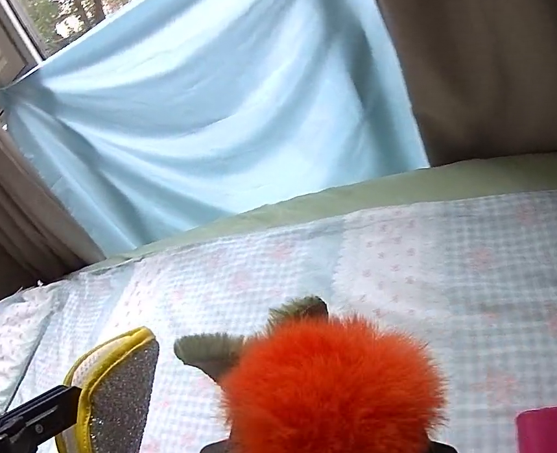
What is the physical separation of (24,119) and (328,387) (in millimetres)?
1521

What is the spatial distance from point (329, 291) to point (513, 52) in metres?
0.517

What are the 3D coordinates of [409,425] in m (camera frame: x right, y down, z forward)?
(0.028, 0.042, 0.073)

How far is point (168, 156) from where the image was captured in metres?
1.183

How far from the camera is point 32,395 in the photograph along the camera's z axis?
853 mm

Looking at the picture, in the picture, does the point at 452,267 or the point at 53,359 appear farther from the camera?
the point at 53,359

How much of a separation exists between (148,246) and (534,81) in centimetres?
100.6

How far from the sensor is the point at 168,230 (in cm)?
141.1

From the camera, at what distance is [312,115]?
3.271 feet

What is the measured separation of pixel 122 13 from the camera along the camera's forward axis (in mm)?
918

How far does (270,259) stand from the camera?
75.1 cm

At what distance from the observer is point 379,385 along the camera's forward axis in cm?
8.1

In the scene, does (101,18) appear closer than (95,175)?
Yes

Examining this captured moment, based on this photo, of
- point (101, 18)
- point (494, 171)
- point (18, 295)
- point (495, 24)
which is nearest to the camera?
point (495, 24)

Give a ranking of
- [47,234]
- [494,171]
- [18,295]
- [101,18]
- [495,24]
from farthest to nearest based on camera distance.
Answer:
[47,234] → [18,295] → [101,18] → [494,171] → [495,24]

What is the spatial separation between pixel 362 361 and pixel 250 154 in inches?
41.66

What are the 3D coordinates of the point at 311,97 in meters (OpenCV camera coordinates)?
(0.075, -0.327, 0.966)

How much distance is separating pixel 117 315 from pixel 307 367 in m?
0.924

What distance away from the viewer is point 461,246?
555 millimetres

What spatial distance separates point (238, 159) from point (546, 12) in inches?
34.00

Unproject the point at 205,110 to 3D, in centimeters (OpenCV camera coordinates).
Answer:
(-20.2, -32.5, 105.7)

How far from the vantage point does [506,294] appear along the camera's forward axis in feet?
1.495

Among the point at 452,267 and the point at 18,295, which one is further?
the point at 18,295
